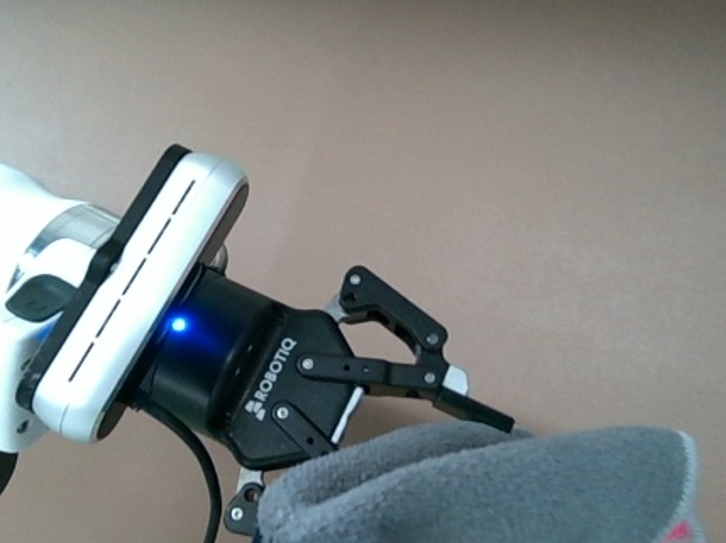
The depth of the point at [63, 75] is 92.0 cm.
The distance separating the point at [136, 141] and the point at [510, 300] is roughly 51.7 cm.
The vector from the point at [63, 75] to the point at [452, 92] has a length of 59.2 cm.
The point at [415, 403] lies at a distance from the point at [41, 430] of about 34.9 cm.
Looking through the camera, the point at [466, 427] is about 19.8 cm away.
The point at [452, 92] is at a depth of 62.8 cm.
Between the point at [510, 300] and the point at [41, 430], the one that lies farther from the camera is the point at [510, 300].
